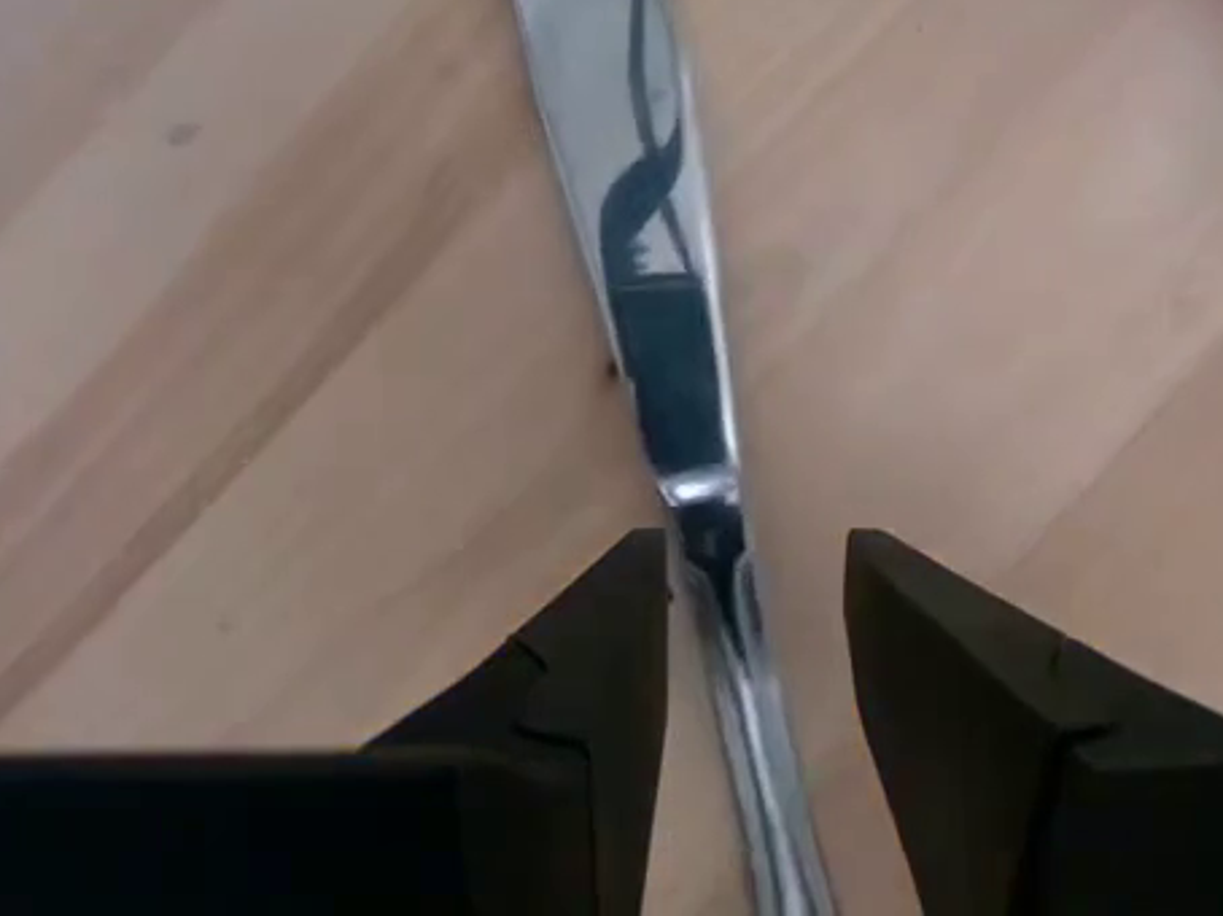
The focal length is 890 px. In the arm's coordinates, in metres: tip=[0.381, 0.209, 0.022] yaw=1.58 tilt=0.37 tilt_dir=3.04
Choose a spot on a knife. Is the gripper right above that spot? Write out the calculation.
Knife: at (637, 243)
Spot straight below the gripper: (739, 563)
Gap right in the image ≈ -0.016 m
Gap up in the image ≈ 0.046 m
Image right, in the arm's axes = (cos(yaw), sin(yaw)) = (cos(1.58), sin(1.58)) = (-0.009, 1.000)
Image up, in the arm's axes = (-sin(yaw), cos(yaw)) = (-1.000, -0.009)
Move = gap right × image right + gap up × image up = -0.016 × (-0.009, 1.000) + 0.046 × (-1.000, -0.009) = (-0.046, -0.016) m
Target = tip + move = (0.381, 0.209) + (-0.046, -0.016) = (0.335, 0.193) m
Length of the move = √((-0.046)² + (-0.016)²) = 0.049 m
Lined up (within 0.02 m)? 0.049 ≥ 0.02, so no
